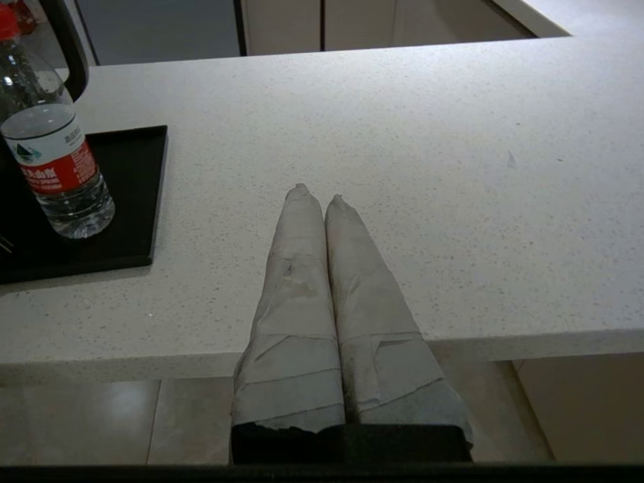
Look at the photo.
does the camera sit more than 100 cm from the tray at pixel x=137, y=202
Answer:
Nope.
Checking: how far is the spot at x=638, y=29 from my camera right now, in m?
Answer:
0.835 m.
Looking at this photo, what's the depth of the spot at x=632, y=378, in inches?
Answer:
31.3 in.
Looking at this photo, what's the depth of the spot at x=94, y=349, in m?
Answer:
0.339 m.
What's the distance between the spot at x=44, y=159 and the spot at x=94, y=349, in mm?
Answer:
170 mm.
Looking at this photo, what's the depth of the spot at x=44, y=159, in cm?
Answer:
35.7 cm.
